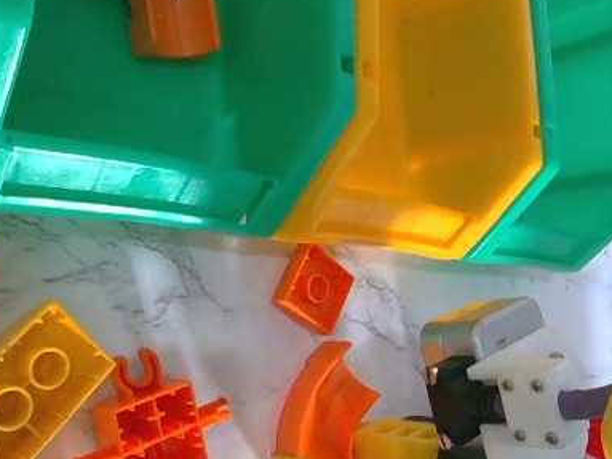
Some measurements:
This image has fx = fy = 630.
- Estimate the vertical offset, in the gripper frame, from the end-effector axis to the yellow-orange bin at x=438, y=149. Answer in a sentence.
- It's 7 cm down.
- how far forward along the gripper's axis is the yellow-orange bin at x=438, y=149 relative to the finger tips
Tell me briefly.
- About 24 cm.
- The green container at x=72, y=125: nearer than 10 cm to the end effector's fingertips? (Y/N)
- N.
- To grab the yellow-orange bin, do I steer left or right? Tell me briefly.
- Easy: right.
